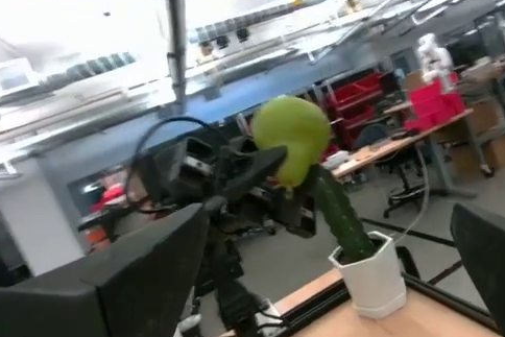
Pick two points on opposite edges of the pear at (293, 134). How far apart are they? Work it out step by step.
True size ≈ 7.6 cm
Endpoints: (272, 99), (312, 164)
Apparent size = √((312 − 272)² + (164 − 99)²) = 76 px
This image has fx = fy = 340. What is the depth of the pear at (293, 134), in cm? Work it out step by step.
Distance = focal length × true size / apparent size = 340 × 7.6 / 76 = 34.0 cm
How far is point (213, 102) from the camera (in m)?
4.865
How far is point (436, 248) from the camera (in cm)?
251.1
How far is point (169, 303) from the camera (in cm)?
8.3
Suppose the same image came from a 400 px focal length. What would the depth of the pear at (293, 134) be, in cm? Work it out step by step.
Distance = focal length × true size / apparent size = 400 × 7.6 / 76 = 40.0 cm
